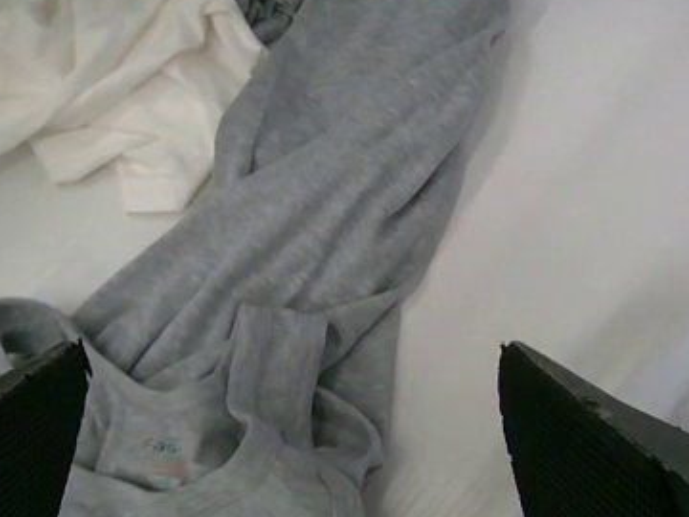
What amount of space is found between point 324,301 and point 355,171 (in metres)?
0.07

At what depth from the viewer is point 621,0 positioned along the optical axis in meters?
0.45

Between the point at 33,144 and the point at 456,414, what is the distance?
315 mm

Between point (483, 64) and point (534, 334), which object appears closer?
point (534, 334)

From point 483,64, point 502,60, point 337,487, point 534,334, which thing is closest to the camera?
point 337,487

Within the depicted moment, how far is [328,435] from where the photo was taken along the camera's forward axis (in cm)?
36.5

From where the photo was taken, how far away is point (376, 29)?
0.43 m

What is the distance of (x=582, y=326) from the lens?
1.219 feet

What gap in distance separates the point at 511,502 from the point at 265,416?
11.9 cm

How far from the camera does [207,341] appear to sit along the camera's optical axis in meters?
0.40

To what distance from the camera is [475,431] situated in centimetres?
36.2

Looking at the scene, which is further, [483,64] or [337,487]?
[483,64]

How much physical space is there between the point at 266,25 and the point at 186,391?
0.816 feet

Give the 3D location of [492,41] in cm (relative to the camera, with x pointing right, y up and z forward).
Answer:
(8.8, 12.9, 44.9)

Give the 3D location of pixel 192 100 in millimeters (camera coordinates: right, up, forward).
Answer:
(-93, 97, 454)

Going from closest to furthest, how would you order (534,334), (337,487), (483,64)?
(337,487), (534,334), (483,64)

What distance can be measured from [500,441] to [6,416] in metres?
0.29

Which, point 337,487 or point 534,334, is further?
point 534,334

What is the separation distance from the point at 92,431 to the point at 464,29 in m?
0.29

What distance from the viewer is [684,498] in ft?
0.27

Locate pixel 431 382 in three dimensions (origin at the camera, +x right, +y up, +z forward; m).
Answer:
(0.043, -0.061, 0.376)

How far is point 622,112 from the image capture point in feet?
1.36

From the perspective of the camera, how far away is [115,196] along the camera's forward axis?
46.3cm
